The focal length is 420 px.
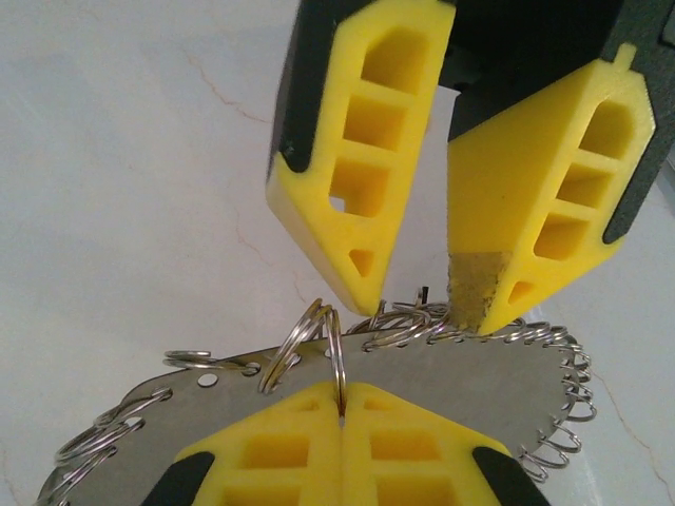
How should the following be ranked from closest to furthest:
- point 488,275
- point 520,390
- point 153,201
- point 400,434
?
point 400,434
point 488,275
point 520,390
point 153,201

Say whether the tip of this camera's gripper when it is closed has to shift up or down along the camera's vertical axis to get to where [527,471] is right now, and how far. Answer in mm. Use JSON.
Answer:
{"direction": "down", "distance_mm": 62}

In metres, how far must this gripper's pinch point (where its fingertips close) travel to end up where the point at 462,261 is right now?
0.047

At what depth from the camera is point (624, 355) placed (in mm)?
207

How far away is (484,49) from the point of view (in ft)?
0.371

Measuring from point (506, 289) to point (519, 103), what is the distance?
4.5 cm

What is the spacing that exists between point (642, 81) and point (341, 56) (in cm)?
6.0

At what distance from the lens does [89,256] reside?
0.876ft

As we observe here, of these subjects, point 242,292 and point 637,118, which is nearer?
point 637,118

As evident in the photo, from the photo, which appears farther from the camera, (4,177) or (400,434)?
(4,177)

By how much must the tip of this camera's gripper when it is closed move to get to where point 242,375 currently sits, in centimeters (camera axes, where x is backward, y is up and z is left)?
(-0.5, 0.6, 2.4)

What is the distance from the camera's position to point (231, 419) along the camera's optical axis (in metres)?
0.100

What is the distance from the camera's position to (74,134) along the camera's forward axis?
1.097ft

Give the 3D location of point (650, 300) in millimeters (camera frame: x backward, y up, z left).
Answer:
(-221, -26, -168)

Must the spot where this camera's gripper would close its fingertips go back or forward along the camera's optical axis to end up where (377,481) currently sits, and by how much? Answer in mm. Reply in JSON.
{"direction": "back", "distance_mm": 37}

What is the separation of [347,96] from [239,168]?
0.784 feet

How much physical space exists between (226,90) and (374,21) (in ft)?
1.025

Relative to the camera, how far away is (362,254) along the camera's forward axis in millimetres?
85

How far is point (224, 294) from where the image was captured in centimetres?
24.4

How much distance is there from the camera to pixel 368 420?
73 mm

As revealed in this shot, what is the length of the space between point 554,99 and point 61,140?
368 millimetres

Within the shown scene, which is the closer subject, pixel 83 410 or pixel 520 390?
pixel 520 390

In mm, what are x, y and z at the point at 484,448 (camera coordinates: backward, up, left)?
(-63, -30, -23)

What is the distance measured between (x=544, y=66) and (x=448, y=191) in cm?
4.2

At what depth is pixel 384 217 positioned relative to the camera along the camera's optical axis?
0.268ft

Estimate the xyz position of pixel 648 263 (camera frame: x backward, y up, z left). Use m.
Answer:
(-0.233, -0.006, -0.176)

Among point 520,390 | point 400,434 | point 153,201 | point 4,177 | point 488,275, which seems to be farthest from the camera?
point 4,177
